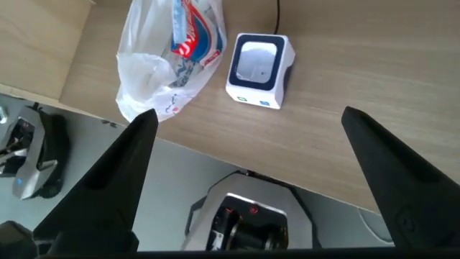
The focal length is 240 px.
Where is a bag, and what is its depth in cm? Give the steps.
Location: (167, 67)
Edges: (117, 60), (219, 60)
Span in the image = 219 - 117 = 102 px
Real span: about 21.2 cm
Depth = focal length * real span / span in the image = 240 * 21.2 / 102 = 49.9 cm
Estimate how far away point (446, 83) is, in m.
0.34
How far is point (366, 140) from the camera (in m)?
0.10
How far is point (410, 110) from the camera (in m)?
0.35
